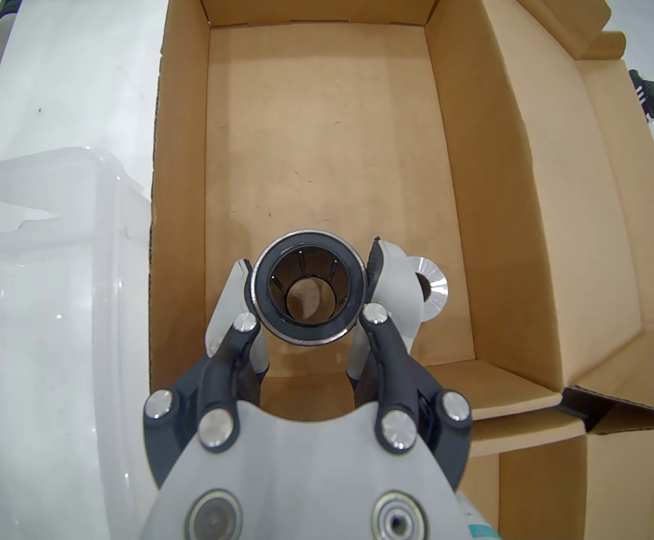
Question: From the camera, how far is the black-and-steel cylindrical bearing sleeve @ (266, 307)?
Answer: 0.106 meters

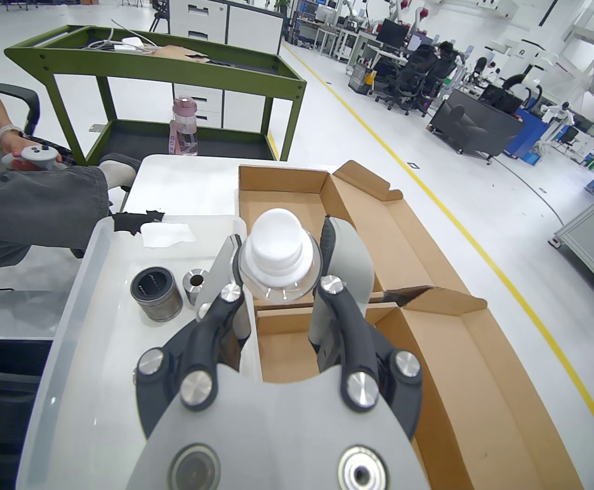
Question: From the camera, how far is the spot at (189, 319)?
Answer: 0.327 meters

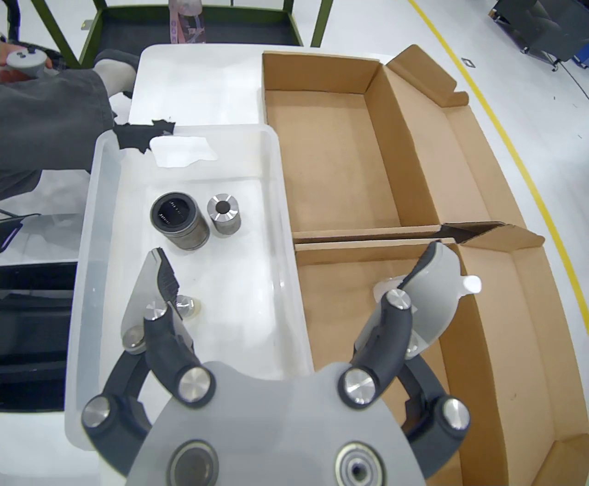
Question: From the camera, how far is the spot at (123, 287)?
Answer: 0.273 meters

